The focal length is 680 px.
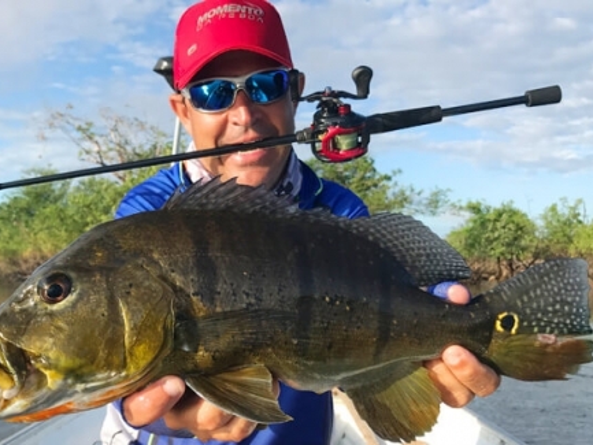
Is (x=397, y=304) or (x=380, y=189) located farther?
(x=380, y=189)

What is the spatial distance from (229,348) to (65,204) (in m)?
46.7

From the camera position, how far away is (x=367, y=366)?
219 cm

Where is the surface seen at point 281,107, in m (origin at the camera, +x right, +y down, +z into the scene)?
(-0.07, -0.56, 3.34)

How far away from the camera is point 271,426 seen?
10.2ft

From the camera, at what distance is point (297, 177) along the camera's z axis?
11.4 ft

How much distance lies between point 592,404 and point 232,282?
45.8ft

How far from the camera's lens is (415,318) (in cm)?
223

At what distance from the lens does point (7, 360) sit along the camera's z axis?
1.79 metres

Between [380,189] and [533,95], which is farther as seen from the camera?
[380,189]

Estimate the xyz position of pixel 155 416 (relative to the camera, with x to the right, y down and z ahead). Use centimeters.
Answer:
(-43, 59, 205)

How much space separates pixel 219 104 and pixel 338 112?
599 mm

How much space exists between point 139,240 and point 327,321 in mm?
620

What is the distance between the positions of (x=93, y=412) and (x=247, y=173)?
373cm

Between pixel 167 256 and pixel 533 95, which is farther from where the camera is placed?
pixel 533 95

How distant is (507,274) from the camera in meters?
32.4

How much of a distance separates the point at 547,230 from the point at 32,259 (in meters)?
29.7

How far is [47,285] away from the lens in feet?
6.18

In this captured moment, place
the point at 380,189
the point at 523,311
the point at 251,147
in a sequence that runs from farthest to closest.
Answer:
the point at 380,189 → the point at 251,147 → the point at 523,311

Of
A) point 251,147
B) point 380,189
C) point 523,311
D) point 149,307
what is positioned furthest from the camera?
point 380,189

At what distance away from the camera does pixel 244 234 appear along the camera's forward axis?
211cm

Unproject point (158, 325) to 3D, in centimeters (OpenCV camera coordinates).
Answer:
(-39, 29, 188)

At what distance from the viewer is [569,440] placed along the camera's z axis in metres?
11.9
